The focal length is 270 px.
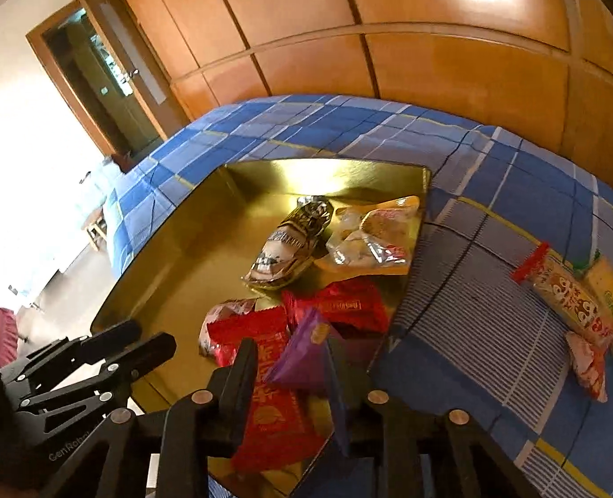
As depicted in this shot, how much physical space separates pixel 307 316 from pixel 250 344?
0.078 metres

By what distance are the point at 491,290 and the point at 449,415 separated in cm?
16.0

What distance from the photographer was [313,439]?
0.141 meters

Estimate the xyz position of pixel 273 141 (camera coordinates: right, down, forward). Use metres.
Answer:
(-0.056, -0.195, 0.465)

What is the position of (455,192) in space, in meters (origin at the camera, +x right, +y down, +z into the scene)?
(0.160, -0.063, 0.258)

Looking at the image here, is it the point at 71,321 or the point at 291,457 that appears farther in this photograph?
the point at 71,321

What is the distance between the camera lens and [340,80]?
0.532 metres

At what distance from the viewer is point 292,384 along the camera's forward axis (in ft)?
0.507

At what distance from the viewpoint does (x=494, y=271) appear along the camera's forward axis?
0.627 feet

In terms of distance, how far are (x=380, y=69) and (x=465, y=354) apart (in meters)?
0.508

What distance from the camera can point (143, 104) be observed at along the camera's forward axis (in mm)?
1531

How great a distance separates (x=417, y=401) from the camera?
5.87 inches

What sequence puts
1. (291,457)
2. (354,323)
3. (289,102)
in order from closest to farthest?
1. (291,457)
2. (354,323)
3. (289,102)

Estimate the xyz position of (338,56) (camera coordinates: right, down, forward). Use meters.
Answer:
(0.075, -0.413, 0.477)

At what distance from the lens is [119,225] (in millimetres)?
485

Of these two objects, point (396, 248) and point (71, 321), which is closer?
point (396, 248)

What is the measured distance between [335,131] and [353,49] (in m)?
0.216

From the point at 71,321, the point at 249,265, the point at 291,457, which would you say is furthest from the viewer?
the point at 71,321

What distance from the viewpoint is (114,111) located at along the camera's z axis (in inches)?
111.47

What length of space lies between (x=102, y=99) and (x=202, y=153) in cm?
382.9

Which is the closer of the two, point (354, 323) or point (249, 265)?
point (354, 323)

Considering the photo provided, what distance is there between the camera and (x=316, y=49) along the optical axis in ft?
1.628

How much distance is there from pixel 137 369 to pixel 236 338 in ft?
0.258
